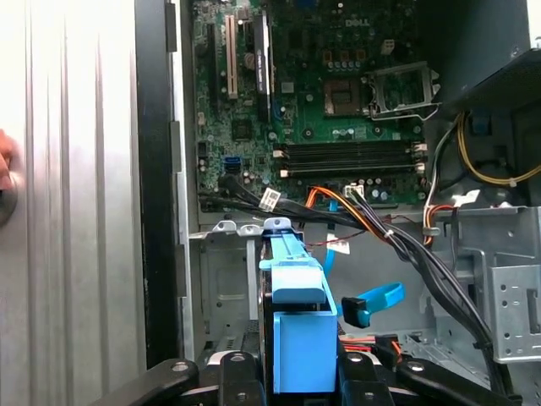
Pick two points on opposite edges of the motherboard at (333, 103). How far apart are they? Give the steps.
Physical size ≈ 24.2 cm
Edges: (197, 103), (430, 103)
Size in the image = 430 - 197 = 233 px
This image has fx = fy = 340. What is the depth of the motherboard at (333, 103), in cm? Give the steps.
Depth = focal length * physical size / size in the image = 340 * 24.2 / 233 = 35.3 cm
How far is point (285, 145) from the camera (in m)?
0.347
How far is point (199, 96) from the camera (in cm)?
36.0
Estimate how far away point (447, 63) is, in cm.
31.9
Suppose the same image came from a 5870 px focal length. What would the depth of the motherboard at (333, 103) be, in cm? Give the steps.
Depth = focal length * physical size / size in the image = 5870 * 24.2 / 233 = 609.7 cm
